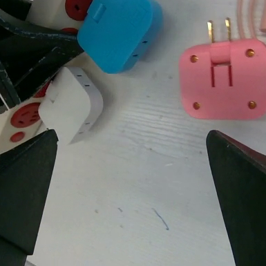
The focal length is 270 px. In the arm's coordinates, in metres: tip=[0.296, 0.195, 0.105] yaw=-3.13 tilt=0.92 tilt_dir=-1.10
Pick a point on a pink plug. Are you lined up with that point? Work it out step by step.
Pink plug: pixel (225, 79)
Going straight down, the gripper lands at: (187, 118)
Gap right in the image ≈ 0.034 m
Gap up in the image ≈ 0.033 m
Image right, in the arm's axes = (cos(yaw), sin(yaw)) = (cos(-3.13), sin(-3.13)) = (-1.000, -0.012)
Image up, in the arm's axes = (-sin(yaw), cos(yaw)) = (0.012, -1.000)
Move = gap right × image right + gap up × image up = 0.034 × (-1.000, -0.012) + 0.033 × (0.012, -1.000) = (-0.034, -0.033) m
New position = tip + move = (0.296, 0.195) + (-0.034, -0.033) = (0.262, 0.162) m
Length of the move = √((-0.034)² + (-0.033)²) = 0.047 m
Lined up (within 0.02 m)? 0.047 ≥ 0.02, so no
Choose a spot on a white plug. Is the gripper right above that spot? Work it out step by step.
White plug: pixel (70, 104)
Going straight down, the gripper lands at: (187, 118)
Gap right in the image ≈ -0.096 m
Gap up in the image ≈ 0.011 m
Image right, in the arm's axes = (cos(yaw), sin(yaw)) = (cos(-3.13), sin(-3.13)) = (-1.000, -0.012)
Image up, in the arm's axes = (-sin(yaw), cos(yaw)) = (0.012, -1.000)
Move = gap right × image right + gap up × image up = -0.096 × (-1.000, -0.012) + 0.011 × (0.012, -1.000) = (0.096, -0.010) m
New position = tip + move = (0.296, 0.195) + (0.096, -0.010) = (0.392, 0.185) m
Length of the move = √(0.096² + (-0.010)²) = 0.097 m
Lined up (within 0.02 m)? 0.097 ≥ 0.02, so no
